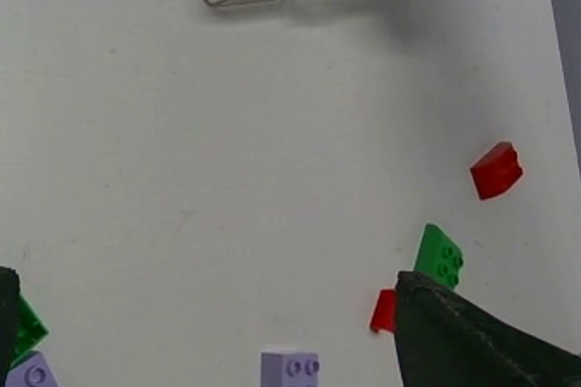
**Does aligning the hand with the green lego at 438,254 involve moving right? True or false?**
True

**How far is the fingertip position from the lilac brick at 287,374? A rough figure will do. Tell me briefly.**
The straight-line distance between the gripper tips and the lilac brick at 287,374 is 28 centimetres.

**Depth estimate for the green lego at 438,254, please. A rough figure will do. Tell me briefly.**
The depth of the green lego at 438,254 is 53 centimetres.

